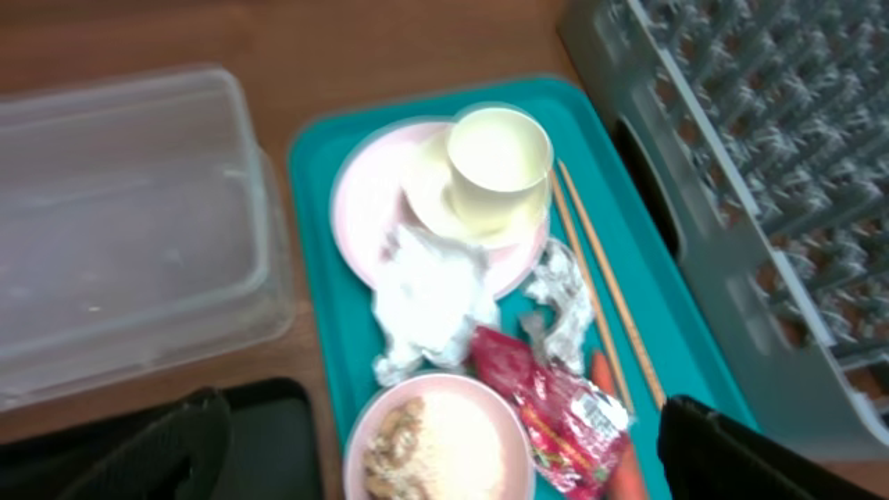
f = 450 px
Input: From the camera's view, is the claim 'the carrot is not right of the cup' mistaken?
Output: yes
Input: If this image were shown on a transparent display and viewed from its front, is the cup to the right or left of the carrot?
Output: left
